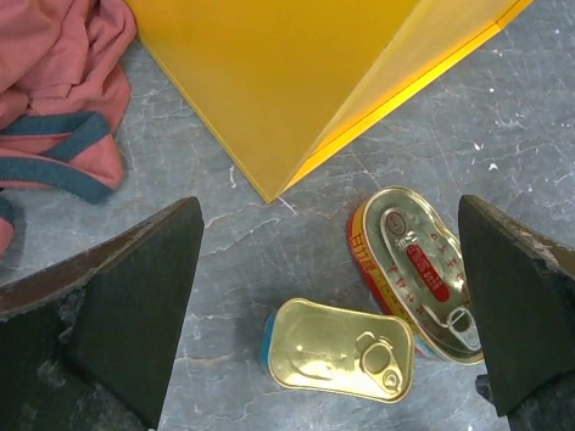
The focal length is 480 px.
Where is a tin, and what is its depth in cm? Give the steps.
Location: (323, 347)
Edge pixels: (264, 338), (412, 360)
Size in the image = √((412 - 264)² + (360 - 338)²) = 150 px
Actual size ≈ 10.4 cm
Distance from the camera = focal length · actual size / size in the image = 480 · 10.4 / 150 = 33.3 cm
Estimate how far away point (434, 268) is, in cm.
36.9
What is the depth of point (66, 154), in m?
0.330
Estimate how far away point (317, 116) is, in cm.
24.6
